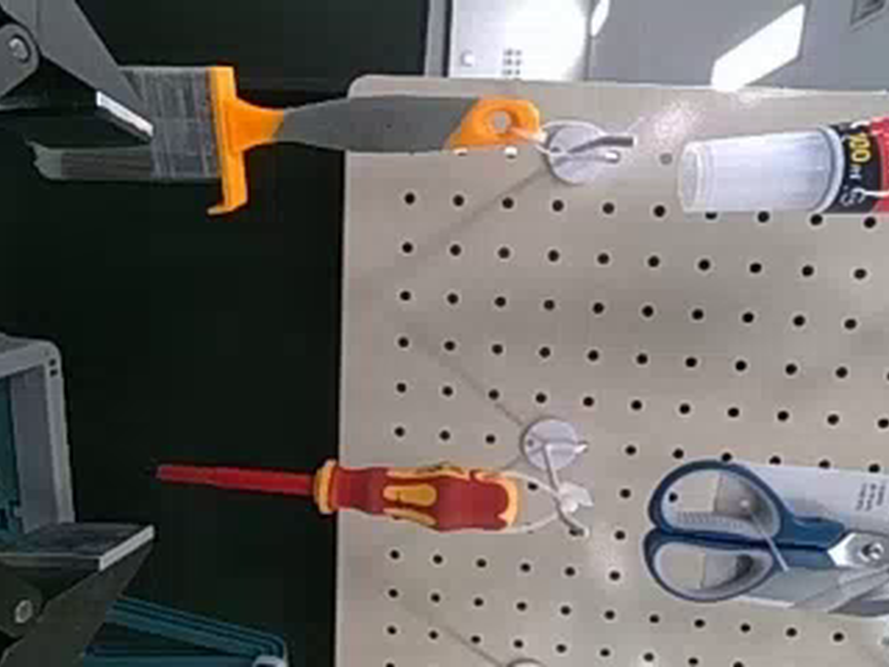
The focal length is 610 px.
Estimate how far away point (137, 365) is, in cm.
43.1
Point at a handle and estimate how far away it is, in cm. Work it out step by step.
Location: (445, 496)
Opposite edges: (315, 494), (517, 499)
Size in the image = sqrt((517 - 315)^2 + (499 - 494)^2) = 202 px
Actual size: about 10.2 cm
Distance = focal length * actual size / size in the image = 610 * 10.2 / 202 = 30.8 cm
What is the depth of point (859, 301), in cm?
35.3
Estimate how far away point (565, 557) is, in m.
0.404
